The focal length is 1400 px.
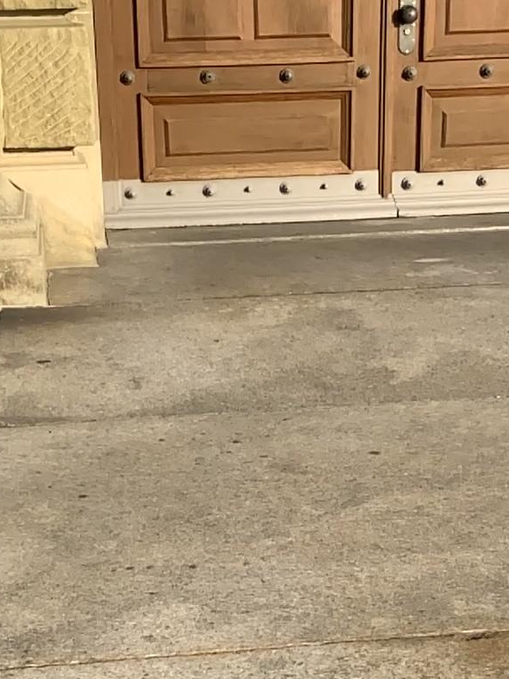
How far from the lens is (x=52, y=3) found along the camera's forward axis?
16.3ft

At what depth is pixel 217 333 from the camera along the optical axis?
4.60 metres

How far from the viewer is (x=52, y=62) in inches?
198

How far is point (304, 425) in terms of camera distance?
368cm

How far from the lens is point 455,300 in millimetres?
4951

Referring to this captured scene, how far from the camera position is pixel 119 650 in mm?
2484

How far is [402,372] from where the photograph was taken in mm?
4132

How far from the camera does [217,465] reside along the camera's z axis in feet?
11.2
